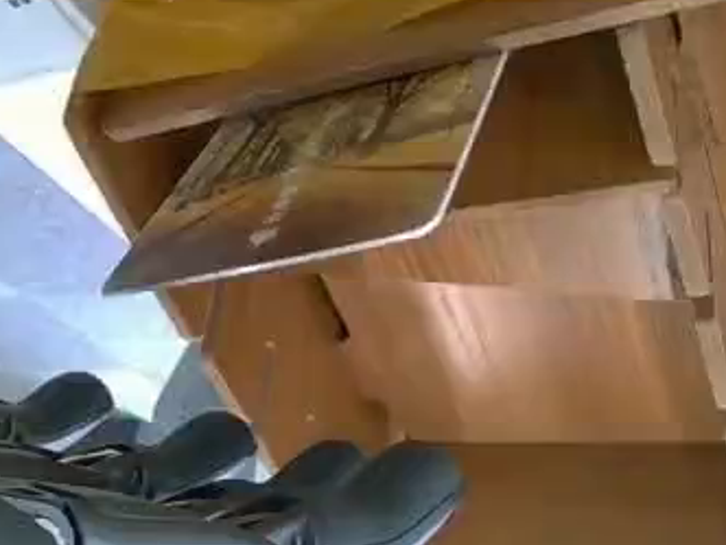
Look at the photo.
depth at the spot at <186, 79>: 17.1 centimeters
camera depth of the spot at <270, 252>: 12.3 centimeters
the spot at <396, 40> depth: 15.0 centimeters
